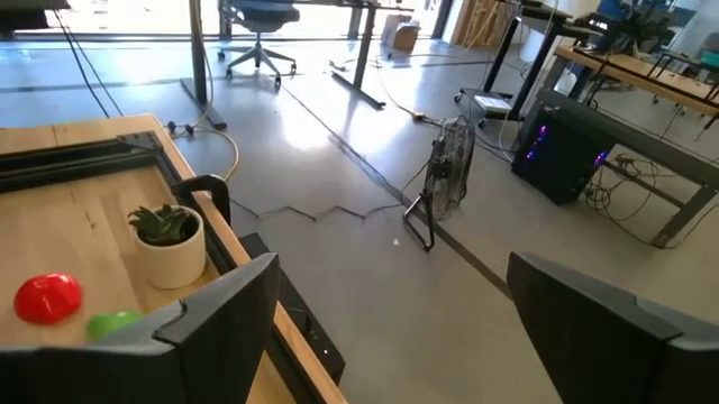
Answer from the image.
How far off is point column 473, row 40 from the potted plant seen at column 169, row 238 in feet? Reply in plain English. Around 19.7 feet.
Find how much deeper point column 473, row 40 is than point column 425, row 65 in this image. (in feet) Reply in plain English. Around 3.9 feet, I think.
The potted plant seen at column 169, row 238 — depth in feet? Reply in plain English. I'd say 1.4 feet.
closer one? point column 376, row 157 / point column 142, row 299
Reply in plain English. Point column 142, row 299 is nearer the lens.
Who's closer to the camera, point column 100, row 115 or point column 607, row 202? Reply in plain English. Point column 100, row 115 is nearer the lens.
